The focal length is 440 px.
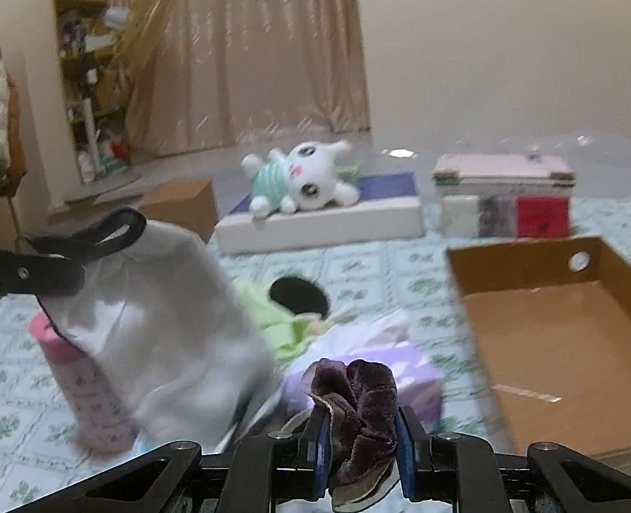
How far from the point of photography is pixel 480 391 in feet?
1.114

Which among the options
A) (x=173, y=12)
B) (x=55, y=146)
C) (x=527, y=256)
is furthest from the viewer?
(x=173, y=12)

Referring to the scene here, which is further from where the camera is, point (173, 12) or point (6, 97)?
point (173, 12)

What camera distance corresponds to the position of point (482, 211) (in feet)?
2.271

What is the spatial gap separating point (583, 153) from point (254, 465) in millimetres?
1467

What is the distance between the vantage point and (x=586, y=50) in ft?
4.236

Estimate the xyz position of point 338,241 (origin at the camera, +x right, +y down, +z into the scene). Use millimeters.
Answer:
(38, -25, 739)

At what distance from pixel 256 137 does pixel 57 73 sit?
3.673ft

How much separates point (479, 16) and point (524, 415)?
144.6 centimetres

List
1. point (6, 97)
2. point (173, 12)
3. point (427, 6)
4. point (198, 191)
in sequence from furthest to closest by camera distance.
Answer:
point (173, 12) → point (427, 6) → point (6, 97) → point (198, 191)

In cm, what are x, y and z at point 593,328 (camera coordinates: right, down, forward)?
(30.0, 7.2, 41.3)

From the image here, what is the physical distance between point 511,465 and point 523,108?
1617mm

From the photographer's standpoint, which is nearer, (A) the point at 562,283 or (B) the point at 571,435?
(B) the point at 571,435

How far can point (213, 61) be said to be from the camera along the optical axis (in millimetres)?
2194

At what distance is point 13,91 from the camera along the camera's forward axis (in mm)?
1188

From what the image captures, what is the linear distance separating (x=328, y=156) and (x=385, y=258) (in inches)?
8.22

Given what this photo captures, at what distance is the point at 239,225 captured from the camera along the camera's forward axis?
0.759m

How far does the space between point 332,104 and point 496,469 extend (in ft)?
7.399

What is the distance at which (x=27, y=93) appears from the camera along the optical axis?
157.8 centimetres

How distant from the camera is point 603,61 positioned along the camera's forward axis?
1.289 meters

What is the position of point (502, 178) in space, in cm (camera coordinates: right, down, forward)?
(29.6, -13.2, 66.6)

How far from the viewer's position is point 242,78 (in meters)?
2.211

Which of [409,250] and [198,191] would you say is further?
[198,191]
